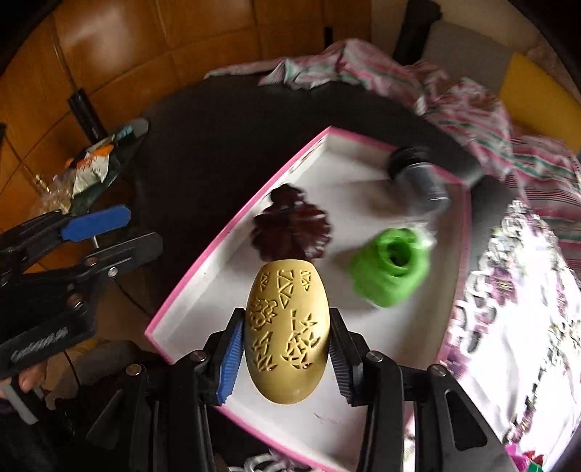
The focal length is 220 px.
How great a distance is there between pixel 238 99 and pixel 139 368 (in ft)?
1.725

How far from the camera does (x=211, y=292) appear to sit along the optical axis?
181 mm

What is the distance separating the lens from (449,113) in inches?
14.74

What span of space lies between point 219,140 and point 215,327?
287 millimetres

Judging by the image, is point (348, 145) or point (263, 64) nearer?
point (348, 145)

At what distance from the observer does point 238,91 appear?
17.34 inches

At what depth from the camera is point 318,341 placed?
3.70 inches

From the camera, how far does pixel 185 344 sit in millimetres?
159

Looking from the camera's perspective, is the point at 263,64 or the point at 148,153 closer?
the point at 148,153

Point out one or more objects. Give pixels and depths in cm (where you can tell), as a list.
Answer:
- black cap (408, 158): 17.9 cm
- yellow carved egg (287, 330): 9.5 cm
- embroidered white cloth (508, 327)

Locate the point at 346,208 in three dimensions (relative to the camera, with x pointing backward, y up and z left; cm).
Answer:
(-21.4, 4.4, -6.1)

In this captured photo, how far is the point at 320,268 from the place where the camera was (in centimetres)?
18.4

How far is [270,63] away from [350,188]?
2.267ft

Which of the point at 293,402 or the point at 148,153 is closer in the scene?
the point at 293,402

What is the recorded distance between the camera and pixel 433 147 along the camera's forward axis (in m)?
0.282

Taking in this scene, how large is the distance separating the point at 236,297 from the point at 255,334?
85 millimetres

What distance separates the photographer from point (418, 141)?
289 millimetres

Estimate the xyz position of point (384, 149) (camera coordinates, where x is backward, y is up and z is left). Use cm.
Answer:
(-22.2, 12.0, -11.5)
